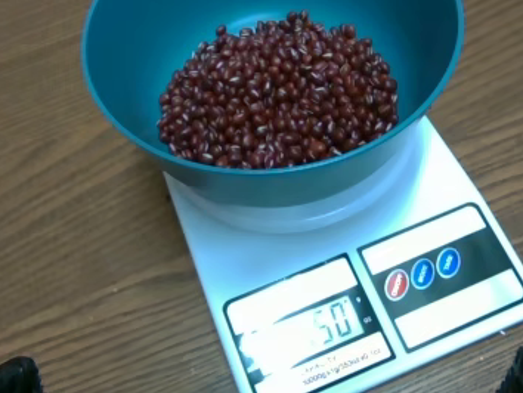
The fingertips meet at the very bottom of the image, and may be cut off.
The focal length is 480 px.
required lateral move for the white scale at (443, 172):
right
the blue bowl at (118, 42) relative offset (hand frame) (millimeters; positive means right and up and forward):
-79, +46, +178
